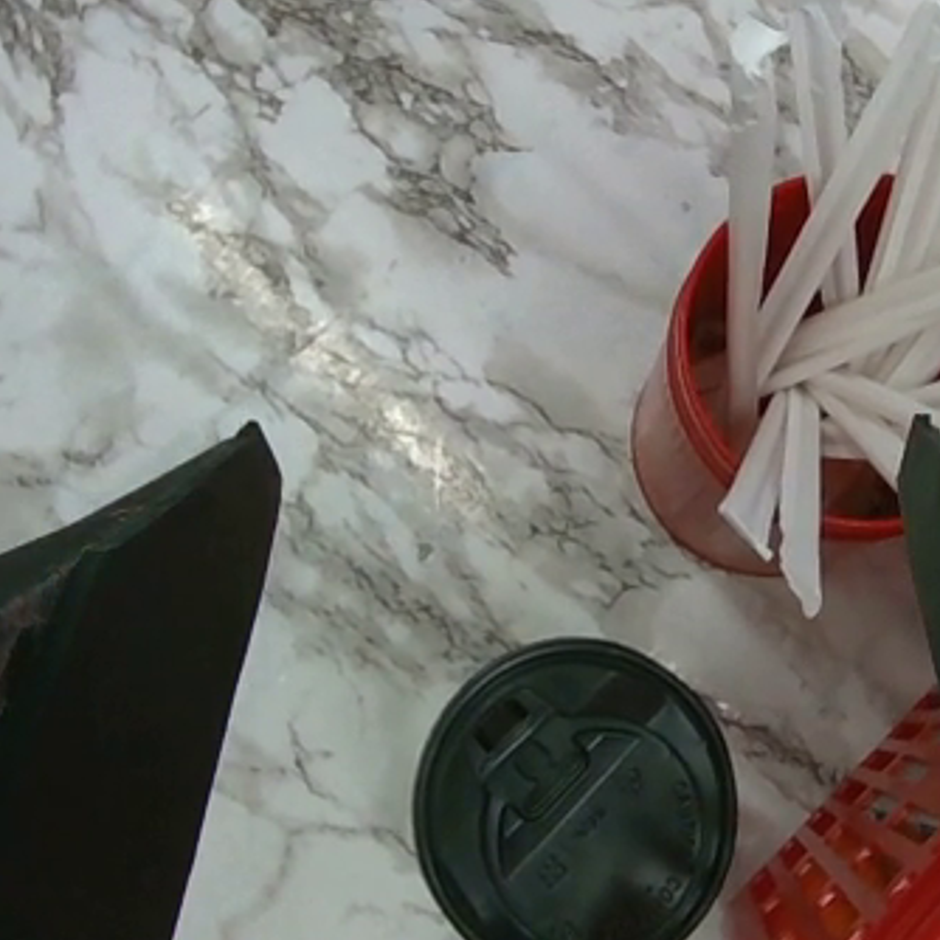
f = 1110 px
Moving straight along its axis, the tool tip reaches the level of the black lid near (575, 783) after 0.6 inches.
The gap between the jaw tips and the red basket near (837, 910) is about 7.6 inches.
